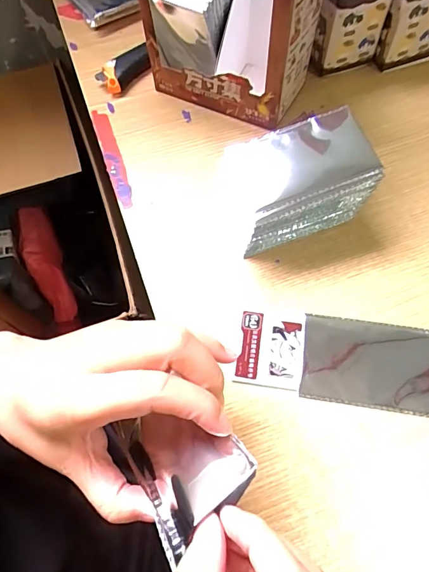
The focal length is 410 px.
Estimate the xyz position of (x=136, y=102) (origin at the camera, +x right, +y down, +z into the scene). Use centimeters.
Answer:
(-9.2, -21.9, 48.6)

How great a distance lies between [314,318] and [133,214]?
209 mm

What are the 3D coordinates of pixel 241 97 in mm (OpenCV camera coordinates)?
(29, -203, 439)

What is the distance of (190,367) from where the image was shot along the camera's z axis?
21.3 centimetres

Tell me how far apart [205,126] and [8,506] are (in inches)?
17.15

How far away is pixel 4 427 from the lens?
246mm

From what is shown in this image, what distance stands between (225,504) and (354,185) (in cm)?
26.5

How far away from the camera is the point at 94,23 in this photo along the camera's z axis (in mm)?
544

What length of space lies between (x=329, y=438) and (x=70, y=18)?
619 millimetres

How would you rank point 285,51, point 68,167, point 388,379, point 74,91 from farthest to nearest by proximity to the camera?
1. point 74,91
2. point 68,167
3. point 285,51
4. point 388,379

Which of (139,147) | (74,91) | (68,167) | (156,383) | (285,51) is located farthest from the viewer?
(74,91)

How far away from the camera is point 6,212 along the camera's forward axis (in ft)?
3.168

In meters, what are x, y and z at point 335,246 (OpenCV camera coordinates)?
(0.116, -0.038, 0.393)

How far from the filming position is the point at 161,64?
0.454m

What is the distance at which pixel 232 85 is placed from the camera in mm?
427

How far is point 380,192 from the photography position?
415 mm

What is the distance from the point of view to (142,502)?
228 millimetres

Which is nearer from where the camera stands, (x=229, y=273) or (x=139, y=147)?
(x=229, y=273)

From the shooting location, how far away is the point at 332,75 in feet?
1.610

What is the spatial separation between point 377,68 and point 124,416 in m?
0.500

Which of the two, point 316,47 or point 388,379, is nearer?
point 388,379

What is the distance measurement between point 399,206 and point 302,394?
21.6 centimetres

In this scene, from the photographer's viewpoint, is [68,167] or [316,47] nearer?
[316,47]
